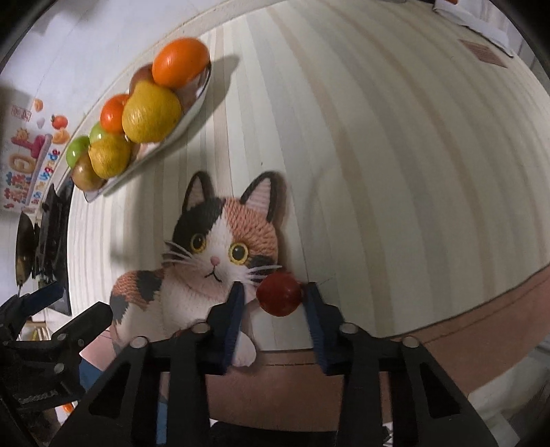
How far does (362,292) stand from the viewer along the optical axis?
0.389 feet

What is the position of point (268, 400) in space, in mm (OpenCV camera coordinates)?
(-4, 128, 126)

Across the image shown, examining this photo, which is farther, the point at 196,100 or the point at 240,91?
the point at 240,91

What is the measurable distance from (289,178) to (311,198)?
0.072ft

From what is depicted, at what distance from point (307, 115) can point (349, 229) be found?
95 millimetres

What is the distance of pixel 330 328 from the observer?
0.262 ft

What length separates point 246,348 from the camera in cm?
13.8

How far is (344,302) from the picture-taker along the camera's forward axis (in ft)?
0.398

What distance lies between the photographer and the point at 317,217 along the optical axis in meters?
0.135

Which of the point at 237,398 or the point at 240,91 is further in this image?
the point at 240,91

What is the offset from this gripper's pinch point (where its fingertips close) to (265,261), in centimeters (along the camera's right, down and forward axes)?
(-0.7, -1.8, 1.3)

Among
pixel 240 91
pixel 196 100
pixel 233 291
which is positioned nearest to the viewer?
pixel 233 291

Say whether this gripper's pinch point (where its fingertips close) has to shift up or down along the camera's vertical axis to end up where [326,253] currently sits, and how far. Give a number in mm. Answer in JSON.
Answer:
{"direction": "up", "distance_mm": 24}

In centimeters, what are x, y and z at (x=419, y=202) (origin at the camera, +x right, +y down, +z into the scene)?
(9.4, -2.0, 11.3)

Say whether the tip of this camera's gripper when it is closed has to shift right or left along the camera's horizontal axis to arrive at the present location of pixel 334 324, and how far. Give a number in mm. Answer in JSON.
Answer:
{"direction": "right", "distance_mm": 25}

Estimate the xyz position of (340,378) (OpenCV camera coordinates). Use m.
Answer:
(0.045, 0.097, 0.113)

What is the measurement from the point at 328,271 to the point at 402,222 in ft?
0.187

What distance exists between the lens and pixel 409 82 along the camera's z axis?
0.120 metres

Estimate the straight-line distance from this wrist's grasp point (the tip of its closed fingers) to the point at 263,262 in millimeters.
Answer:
23

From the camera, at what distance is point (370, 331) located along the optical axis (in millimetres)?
112

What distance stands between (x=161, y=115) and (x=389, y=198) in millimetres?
195

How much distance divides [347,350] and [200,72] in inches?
9.45

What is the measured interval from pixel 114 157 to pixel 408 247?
0.290 metres

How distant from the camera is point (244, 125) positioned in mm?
166

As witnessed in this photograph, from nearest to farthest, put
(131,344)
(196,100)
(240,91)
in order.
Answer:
1. (131,344)
2. (196,100)
3. (240,91)

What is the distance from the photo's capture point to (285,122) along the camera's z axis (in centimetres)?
15.3

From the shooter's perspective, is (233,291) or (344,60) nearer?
(233,291)
